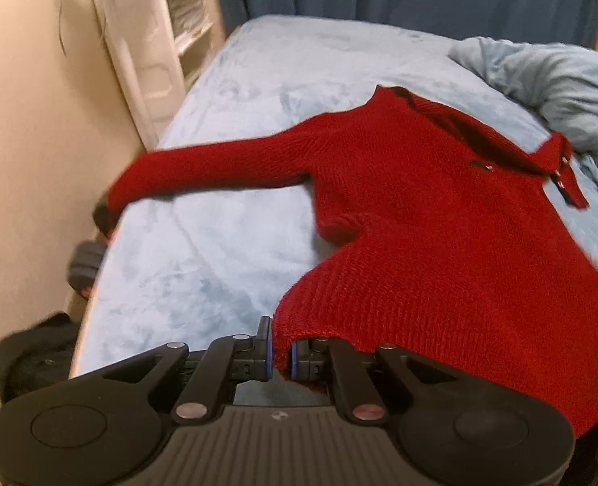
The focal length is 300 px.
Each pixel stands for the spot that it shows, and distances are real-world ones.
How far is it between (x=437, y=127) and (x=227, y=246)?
42.3cm

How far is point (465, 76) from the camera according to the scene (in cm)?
79.2

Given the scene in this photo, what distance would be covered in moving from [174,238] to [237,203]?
0.10 meters

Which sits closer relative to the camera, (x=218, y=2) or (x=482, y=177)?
(x=482, y=177)

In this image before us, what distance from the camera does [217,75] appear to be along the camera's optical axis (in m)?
0.71

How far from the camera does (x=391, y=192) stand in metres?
0.37

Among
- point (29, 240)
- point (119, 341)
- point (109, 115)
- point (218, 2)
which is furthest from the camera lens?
point (218, 2)

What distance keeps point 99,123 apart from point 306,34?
0.83m

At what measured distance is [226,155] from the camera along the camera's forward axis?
15.84 inches

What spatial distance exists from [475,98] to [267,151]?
0.68m

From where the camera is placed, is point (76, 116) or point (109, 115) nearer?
point (76, 116)

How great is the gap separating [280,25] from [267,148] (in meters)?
1.01

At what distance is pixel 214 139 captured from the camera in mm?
510

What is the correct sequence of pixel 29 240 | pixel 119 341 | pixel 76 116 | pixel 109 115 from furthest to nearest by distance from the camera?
1. pixel 109 115
2. pixel 76 116
3. pixel 29 240
4. pixel 119 341

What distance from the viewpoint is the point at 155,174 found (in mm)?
401

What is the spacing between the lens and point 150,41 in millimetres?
776

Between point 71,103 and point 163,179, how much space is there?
2.149 ft

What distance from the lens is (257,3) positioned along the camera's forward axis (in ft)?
3.47

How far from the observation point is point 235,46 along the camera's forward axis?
0.89 metres

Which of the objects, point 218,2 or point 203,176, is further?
point 218,2

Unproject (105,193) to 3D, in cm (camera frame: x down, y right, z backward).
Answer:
(-18.0, -67.0, -87.9)

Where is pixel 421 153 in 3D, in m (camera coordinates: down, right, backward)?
(-0.143, 0.197, -0.435)

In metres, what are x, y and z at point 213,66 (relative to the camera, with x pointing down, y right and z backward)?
(-0.544, -0.251, -0.775)
